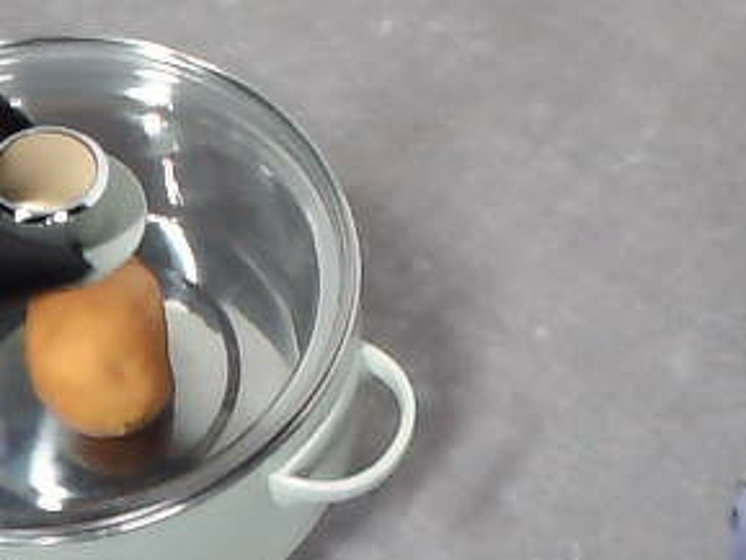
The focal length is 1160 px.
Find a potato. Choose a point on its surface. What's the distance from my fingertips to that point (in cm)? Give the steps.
Where the fingertips would meet: at (349, 510), depth ≈ 13.4 cm
Potato: at (99, 339), depth ≈ 49.0 cm
Forward = object depth - fingertip depth = 49.0 - 13.4 = 35.6 cm
Right of the fingertips ≈ -10.6 cm
Down from the fingertips ≈ -0.3 cm
Straight-line distance = √(forward² + right² + down²) = √(35.6² + (-10.6)² + (-0.3)²) = 37.1 cm
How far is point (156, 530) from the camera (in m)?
0.42
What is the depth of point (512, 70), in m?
0.73
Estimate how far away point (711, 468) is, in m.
0.58
